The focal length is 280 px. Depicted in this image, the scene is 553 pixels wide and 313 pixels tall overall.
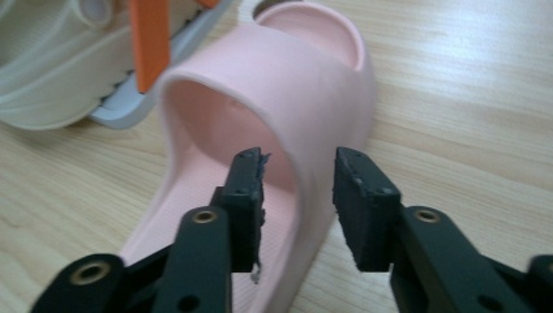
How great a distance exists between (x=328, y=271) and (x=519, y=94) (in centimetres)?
16.6

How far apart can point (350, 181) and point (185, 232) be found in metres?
0.048

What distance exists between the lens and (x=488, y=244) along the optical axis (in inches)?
5.69

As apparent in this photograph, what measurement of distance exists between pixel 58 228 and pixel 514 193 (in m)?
0.283

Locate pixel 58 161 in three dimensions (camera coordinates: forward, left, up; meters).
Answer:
(0.222, 0.172, -0.004)

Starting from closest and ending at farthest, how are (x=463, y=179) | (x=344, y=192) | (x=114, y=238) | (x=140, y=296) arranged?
(x=140, y=296)
(x=344, y=192)
(x=463, y=179)
(x=114, y=238)

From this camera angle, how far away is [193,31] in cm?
25.2

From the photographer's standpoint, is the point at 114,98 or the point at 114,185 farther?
the point at 114,98

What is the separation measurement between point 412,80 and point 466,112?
41mm

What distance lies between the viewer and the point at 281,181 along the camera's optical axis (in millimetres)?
177

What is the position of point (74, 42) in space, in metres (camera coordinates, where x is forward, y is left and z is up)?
(0.195, 0.139, 0.079)

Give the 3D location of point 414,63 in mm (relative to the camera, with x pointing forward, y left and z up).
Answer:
(207, -101, 68)

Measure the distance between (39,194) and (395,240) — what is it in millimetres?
248

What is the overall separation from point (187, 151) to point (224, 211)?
0.136 metres

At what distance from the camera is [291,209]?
170 mm

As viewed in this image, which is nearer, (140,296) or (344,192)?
(140,296)

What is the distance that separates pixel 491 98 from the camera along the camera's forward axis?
182 millimetres

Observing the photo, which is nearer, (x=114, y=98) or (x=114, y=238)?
(x=114, y=238)

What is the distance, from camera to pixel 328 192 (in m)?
0.146

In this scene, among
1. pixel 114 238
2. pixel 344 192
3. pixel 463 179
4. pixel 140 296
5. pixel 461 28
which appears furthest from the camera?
pixel 461 28

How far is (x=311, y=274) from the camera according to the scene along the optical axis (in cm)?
15.2

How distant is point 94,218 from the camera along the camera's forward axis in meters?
0.192

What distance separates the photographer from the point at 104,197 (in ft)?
0.650
